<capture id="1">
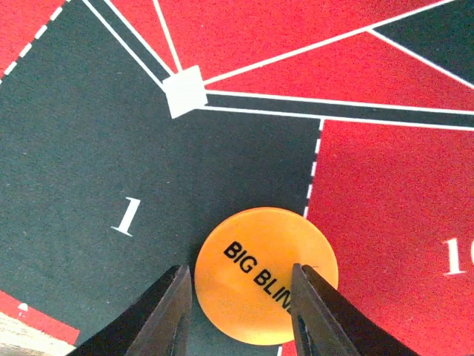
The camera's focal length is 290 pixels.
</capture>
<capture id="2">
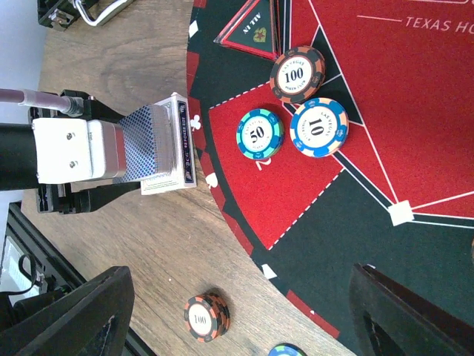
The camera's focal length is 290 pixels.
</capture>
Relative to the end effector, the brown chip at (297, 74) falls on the right.
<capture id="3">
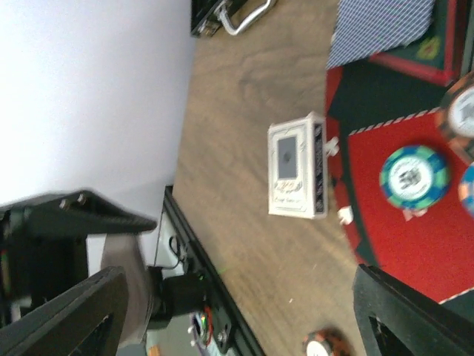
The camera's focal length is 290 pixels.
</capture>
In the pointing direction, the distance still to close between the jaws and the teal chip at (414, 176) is 93 millimeters.
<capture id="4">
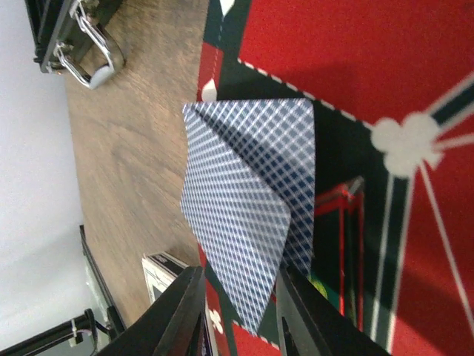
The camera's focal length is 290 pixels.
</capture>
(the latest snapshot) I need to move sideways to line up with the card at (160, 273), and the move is 53 millimeters to the left.
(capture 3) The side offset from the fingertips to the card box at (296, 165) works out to 52 millimeters to the right.
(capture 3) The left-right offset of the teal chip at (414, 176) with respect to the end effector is 110 millimeters to the right.
